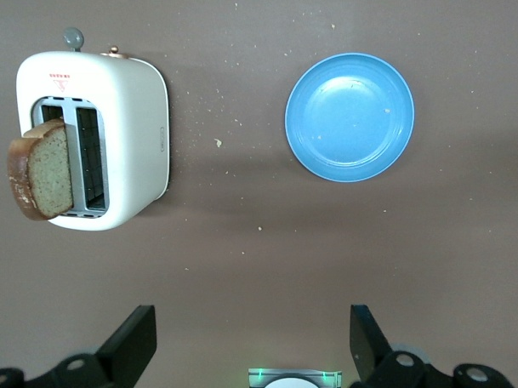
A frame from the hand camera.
Hit the blue plate at [350, 106] from its right side, as seen in the image: would it move toward the picture's middle?
Yes.
After spinning the image a half circle, would the toaster lie right or left of centre?
Right.
